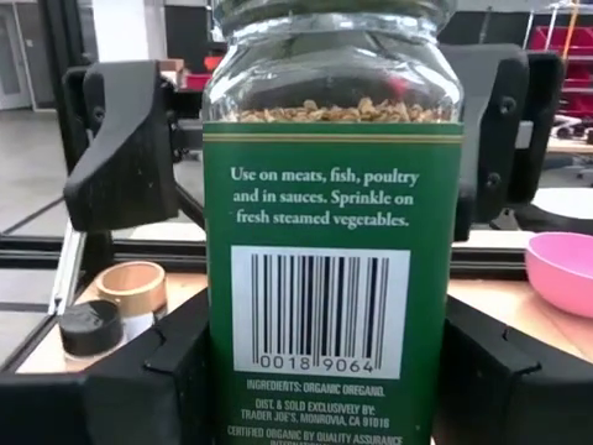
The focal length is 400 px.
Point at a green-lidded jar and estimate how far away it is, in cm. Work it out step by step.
Pixel: (334, 93)
Edges: (208, 222), (452, 222)
Size in pixels = 452 - 208 = 244 px
Real size ~ 4.2 cm
Distance from the camera = focal length * real size / size in pixels = 400 * 4.2 / 244 = 6.9 cm
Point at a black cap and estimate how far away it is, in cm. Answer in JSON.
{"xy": [92, 328], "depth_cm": 29.2}
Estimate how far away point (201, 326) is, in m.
0.075
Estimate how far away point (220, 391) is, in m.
0.075
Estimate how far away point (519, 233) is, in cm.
72.6
